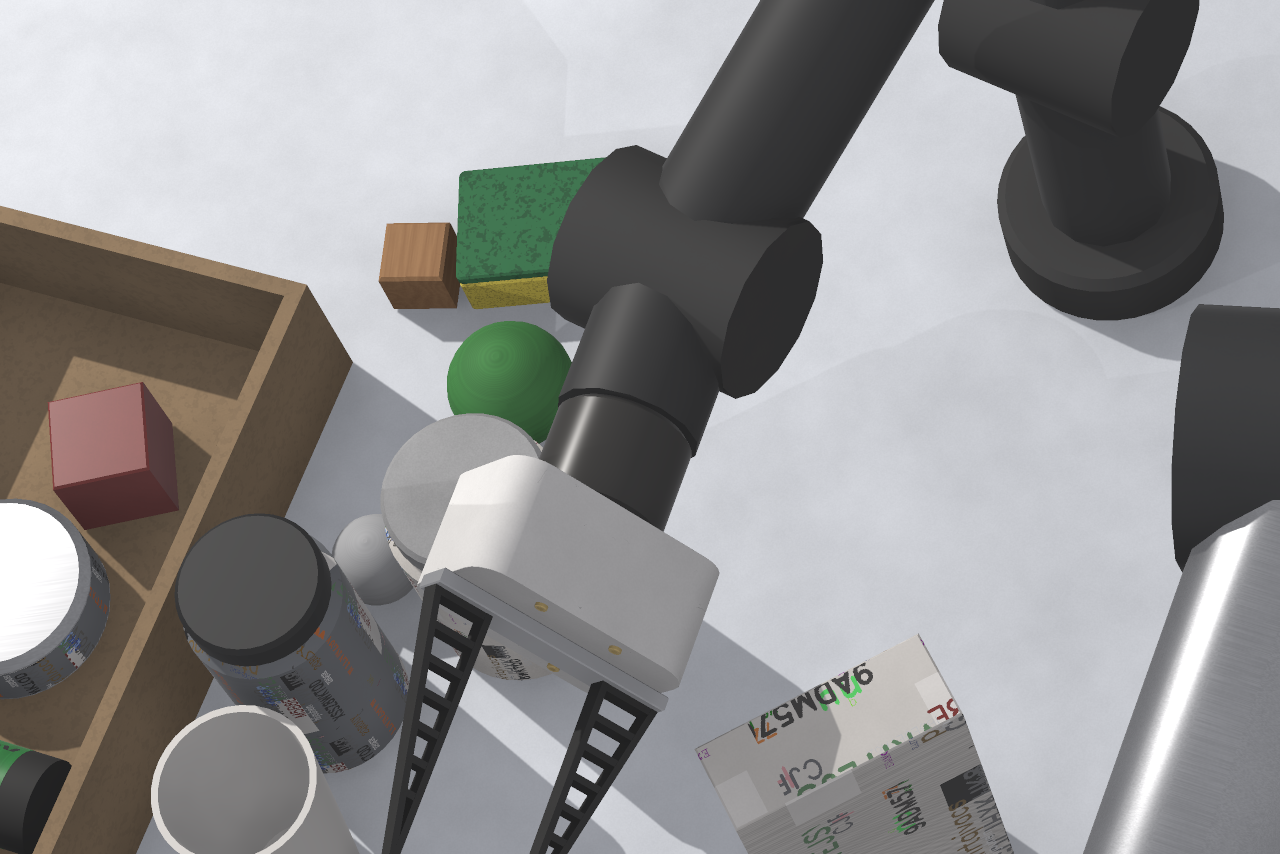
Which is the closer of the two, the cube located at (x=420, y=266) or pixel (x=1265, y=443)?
Pixel (x=1265, y=443).
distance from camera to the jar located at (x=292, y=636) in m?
1.63 m.
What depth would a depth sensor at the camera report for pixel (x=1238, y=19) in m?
1.81 m.
